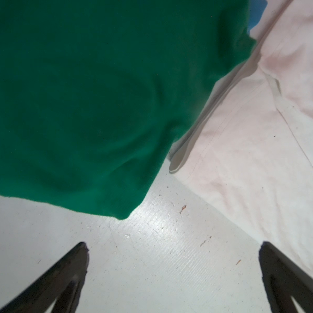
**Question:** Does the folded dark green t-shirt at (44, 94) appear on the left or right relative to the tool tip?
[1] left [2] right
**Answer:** [1] left

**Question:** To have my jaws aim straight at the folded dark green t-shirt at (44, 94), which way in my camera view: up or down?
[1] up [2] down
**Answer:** [1] up

